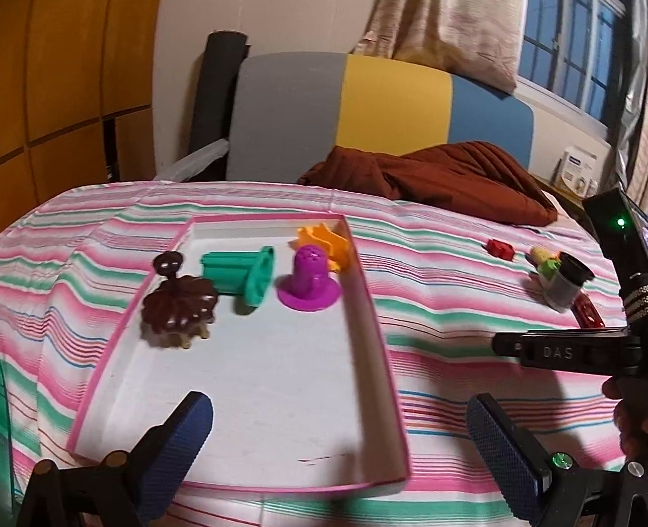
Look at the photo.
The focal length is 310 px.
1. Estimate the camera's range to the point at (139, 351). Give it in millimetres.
I'd estimate 200 mm.
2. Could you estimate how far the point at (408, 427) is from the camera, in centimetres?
Estimated at 16.5 cm.
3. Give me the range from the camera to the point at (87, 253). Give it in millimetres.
Somewhere near 303 mm.
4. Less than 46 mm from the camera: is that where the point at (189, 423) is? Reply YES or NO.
NO.
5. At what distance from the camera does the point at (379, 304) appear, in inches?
Approximately 10.6 in.
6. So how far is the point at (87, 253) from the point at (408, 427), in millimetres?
My estimate is 400 mm.
